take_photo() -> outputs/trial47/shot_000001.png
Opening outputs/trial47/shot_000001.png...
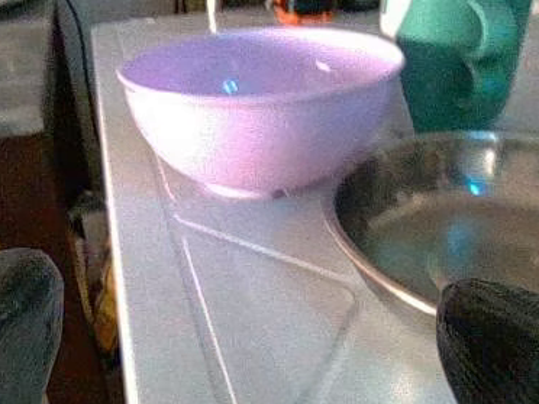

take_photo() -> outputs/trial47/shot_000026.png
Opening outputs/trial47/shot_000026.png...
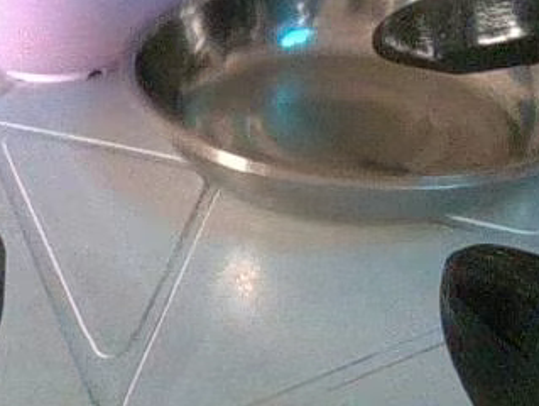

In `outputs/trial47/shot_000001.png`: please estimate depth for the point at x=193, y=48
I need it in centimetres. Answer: 35 cm.
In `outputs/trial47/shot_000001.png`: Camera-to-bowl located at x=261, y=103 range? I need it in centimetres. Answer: 25 cm.
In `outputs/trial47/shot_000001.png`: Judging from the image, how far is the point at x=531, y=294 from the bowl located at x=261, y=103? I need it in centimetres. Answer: 17 cm.
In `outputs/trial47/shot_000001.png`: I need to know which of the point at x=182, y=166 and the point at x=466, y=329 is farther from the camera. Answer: The point at x=182, y=166.
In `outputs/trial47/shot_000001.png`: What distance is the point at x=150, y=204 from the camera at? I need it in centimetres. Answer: 30 cm.
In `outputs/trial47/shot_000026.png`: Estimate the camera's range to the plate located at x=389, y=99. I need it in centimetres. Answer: 27 cm.
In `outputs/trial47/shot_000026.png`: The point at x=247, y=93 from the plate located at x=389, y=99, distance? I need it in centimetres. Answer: 5 cm.
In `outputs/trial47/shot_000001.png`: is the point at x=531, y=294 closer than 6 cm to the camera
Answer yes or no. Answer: No.
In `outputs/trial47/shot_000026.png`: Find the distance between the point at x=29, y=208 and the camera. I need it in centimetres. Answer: 22 cm.
